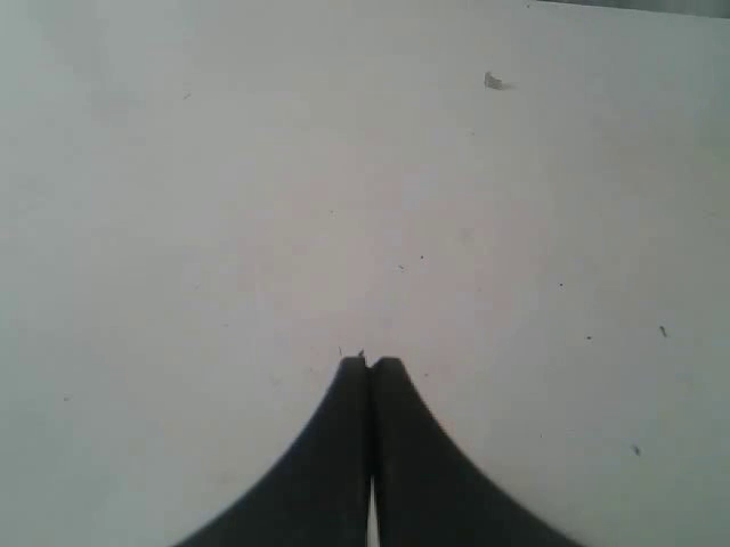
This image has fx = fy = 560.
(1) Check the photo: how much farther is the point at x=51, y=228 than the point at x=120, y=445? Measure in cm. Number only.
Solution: 9.6
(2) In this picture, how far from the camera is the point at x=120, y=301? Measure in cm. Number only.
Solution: 30.2
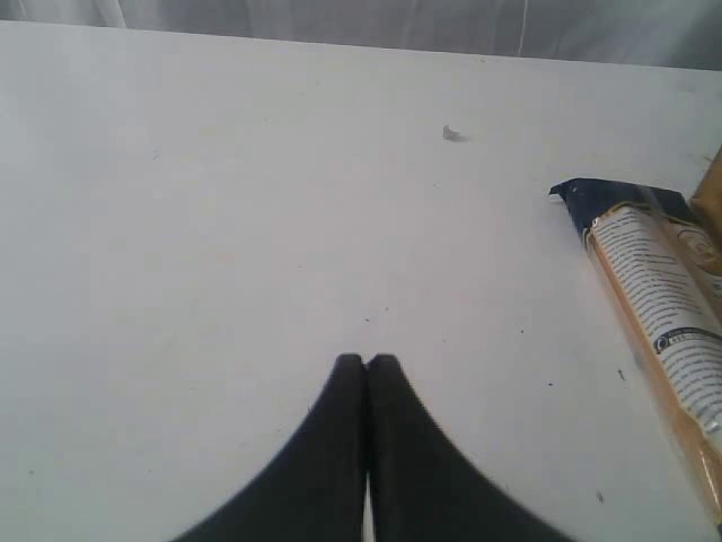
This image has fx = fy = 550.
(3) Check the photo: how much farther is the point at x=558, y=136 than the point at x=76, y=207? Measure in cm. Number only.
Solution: 10.9
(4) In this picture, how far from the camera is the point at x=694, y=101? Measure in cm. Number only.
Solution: 59.6
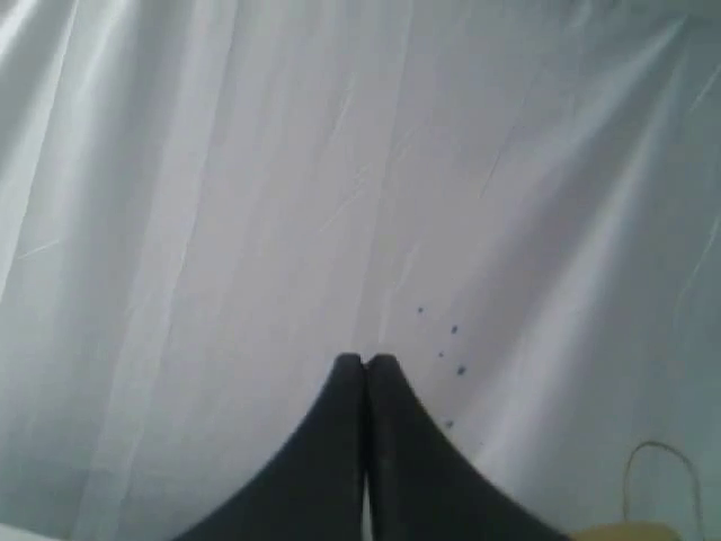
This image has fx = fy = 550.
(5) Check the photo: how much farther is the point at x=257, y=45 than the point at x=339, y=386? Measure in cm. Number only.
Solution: 49.5
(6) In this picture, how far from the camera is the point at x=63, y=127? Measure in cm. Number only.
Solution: 61.5
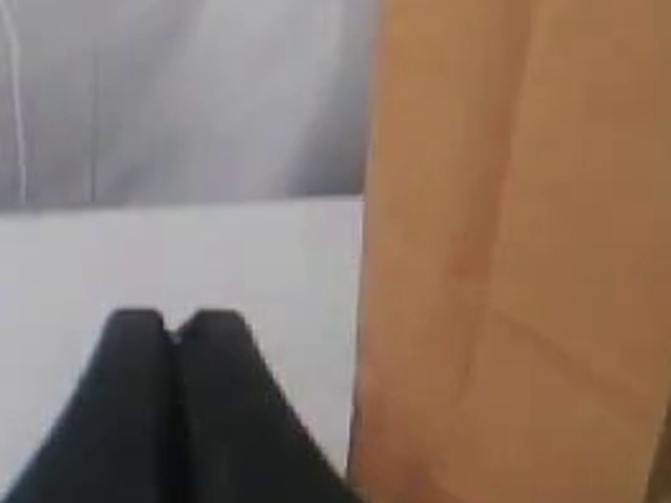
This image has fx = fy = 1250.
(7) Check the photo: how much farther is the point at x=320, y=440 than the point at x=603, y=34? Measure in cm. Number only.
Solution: 23.0
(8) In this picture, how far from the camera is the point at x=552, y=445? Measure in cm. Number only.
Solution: 36.9
